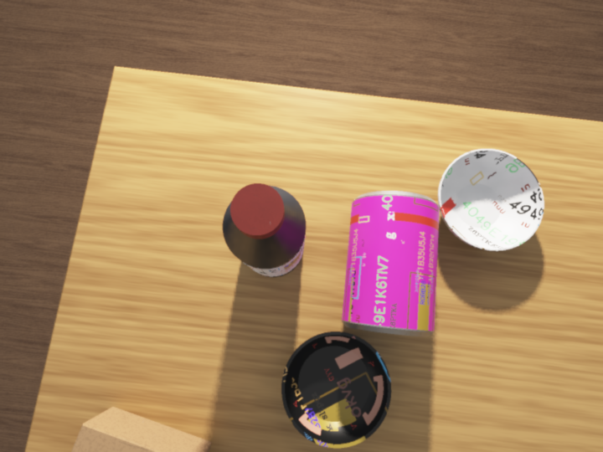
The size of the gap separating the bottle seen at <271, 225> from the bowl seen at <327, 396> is 5.9 cm.
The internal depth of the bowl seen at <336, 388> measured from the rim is 2.0 cm.
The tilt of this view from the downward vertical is 11 deg.
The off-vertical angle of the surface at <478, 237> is 55 deg.
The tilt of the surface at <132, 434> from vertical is 0 deg.
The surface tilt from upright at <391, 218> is 75 deg.
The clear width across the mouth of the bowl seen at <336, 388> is 8.5 cm.
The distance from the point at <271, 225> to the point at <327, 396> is 19.7 cm.
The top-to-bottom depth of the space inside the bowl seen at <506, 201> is 2.6 cm.
